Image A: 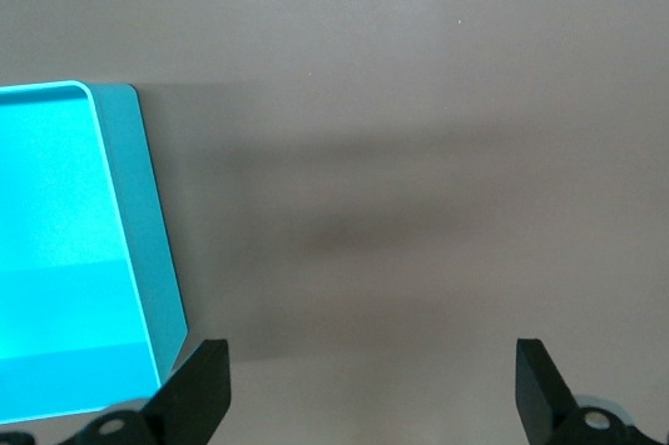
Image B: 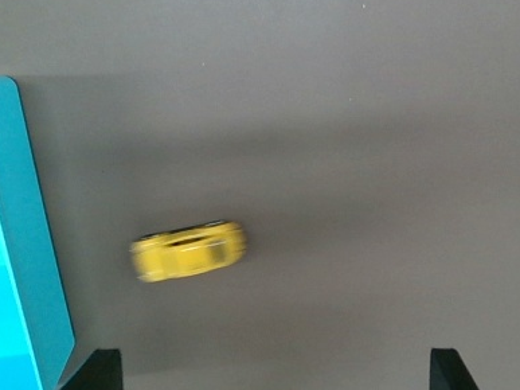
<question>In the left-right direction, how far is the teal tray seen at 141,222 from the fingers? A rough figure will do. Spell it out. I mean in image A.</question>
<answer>left: twenty-five centimetres</answer>
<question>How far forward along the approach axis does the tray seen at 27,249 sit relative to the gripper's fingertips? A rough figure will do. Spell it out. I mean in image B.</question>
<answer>thirty-one centimetres</answer>
